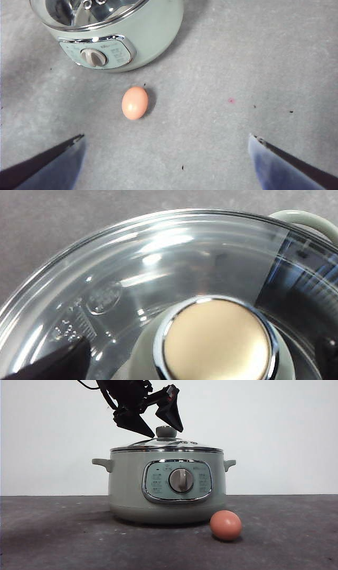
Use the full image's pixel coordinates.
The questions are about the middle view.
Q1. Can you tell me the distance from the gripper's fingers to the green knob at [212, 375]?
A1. approximately 1.5 centimetres

